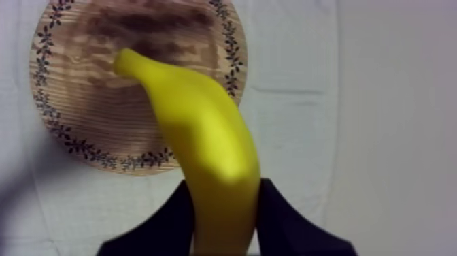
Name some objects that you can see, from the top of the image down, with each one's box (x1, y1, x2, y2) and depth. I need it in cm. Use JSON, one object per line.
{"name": "round wooden plate", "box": [30, 0, 247, 176], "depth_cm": 31.4}
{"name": "white cloth", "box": [0, 0, 338, 256], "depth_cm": 29.6}

